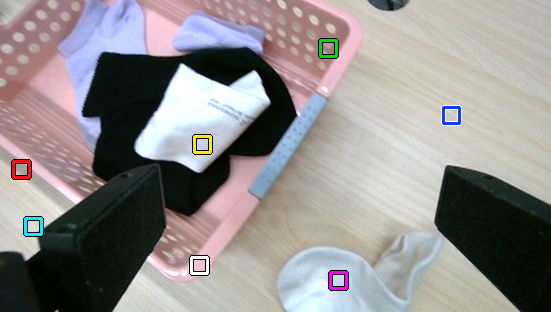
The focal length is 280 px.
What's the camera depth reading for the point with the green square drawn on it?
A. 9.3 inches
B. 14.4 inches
A

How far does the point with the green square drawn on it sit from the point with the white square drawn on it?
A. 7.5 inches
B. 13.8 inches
A

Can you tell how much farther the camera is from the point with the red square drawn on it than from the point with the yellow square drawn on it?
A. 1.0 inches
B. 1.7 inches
B

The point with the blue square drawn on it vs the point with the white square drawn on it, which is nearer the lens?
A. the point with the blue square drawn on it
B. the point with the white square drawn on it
B

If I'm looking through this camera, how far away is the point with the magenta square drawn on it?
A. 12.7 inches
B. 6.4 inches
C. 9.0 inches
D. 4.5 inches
C

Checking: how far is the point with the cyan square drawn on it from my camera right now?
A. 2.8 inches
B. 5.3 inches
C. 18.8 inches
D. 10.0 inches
D

